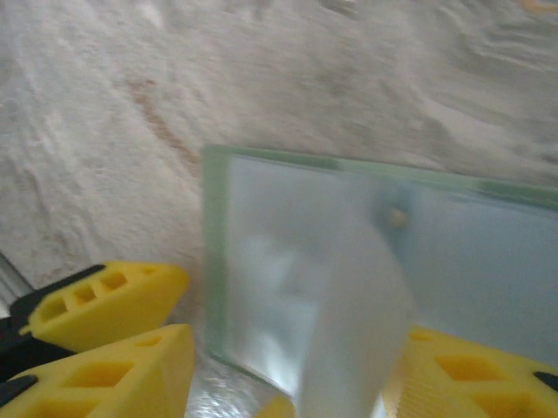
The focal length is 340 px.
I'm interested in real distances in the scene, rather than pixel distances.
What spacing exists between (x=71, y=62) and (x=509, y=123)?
0.248 metres

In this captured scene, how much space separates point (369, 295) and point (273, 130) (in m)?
0.071

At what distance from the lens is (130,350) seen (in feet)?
0.245

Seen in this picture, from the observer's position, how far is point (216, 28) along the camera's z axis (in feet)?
0.462

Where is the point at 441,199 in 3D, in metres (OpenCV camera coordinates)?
(0.047, -0.003, 0.099)

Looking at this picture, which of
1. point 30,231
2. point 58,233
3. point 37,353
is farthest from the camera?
point 30,231

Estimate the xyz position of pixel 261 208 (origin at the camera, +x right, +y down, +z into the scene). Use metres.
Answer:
(-0.008, 0.000, 0.141)

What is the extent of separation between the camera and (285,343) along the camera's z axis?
0.146 m

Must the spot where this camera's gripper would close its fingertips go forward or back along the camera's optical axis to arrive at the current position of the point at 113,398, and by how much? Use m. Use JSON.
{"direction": "back", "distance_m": 0.036}

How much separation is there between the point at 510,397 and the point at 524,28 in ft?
0.271

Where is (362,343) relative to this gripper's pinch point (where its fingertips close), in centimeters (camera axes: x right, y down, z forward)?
(2.8, 1.1, 2.5)

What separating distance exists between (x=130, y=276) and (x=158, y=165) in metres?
0.060

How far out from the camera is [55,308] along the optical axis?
14.5 centimetres

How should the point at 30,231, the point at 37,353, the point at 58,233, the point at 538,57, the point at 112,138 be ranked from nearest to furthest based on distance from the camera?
the point at 538,57, the point at 37,353, the point at 112,138, the point at 58,233, the point at 30,231

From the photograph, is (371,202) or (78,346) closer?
(371,202)

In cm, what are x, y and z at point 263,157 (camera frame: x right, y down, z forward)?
(-0.7, -2.1, 13.7)

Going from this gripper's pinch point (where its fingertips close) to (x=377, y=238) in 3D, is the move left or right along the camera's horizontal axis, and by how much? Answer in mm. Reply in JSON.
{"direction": "right", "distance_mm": 31}

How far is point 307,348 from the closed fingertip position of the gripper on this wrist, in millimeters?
49

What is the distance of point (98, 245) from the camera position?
0.785 ft

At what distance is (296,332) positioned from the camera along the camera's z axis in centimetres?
14.1

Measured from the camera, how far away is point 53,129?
0.252 metres

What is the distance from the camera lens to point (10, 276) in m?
0.390

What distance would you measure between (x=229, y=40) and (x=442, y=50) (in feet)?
0.272

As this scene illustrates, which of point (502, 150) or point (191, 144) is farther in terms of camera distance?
point (191, 144)

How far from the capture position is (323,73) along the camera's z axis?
116mm

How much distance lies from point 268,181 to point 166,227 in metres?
0.079

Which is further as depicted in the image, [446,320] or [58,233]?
[58,233]
